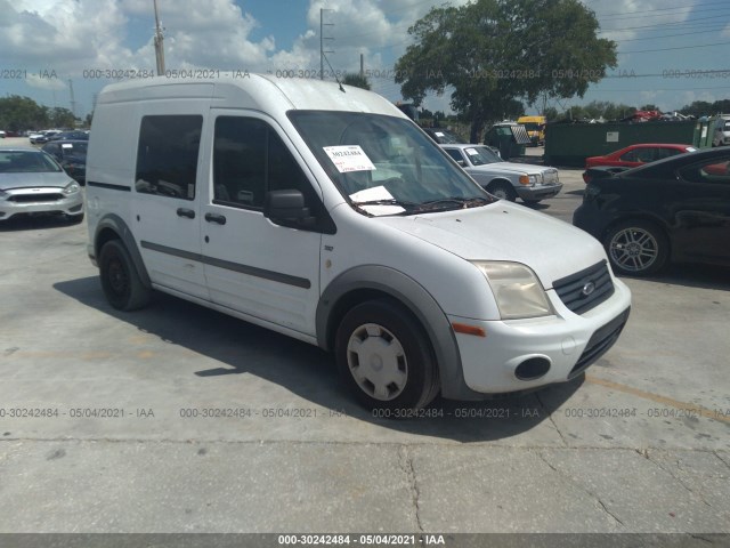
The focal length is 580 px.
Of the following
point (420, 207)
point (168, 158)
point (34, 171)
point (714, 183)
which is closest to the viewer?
point (420, 207)

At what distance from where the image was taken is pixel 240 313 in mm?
4453

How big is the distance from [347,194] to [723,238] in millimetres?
4689

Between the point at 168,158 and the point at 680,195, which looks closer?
the point at 168,158

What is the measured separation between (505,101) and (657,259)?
29023 mm

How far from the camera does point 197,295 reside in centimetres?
479

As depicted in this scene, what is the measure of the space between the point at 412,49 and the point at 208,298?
33.3 metres

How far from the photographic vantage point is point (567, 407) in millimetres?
3855

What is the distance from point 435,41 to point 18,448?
33.9 m

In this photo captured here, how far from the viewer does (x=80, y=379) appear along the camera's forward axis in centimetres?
428

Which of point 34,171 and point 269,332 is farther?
point 34,171

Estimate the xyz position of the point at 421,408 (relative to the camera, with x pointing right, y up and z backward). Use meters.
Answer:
(0.34, -0.80, -3.50)

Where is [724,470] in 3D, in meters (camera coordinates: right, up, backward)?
(1.94, -1.06, -3.14)

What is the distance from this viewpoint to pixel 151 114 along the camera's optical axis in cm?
509

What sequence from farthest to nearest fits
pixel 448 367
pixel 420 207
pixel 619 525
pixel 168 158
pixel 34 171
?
pixel 34 171 > pixel 168 158 > pixel 420 207 > pixel 448 367 > pixel 619 525

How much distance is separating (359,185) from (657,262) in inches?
182

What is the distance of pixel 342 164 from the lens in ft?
12.6

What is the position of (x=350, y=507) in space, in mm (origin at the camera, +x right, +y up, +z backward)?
(-69, -1127, -2822)

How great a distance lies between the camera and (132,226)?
5324 mm

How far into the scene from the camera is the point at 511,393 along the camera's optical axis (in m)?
3.30

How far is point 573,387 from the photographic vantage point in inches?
162

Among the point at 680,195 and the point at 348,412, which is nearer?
the point at 348,412

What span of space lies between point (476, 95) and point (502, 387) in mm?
32223
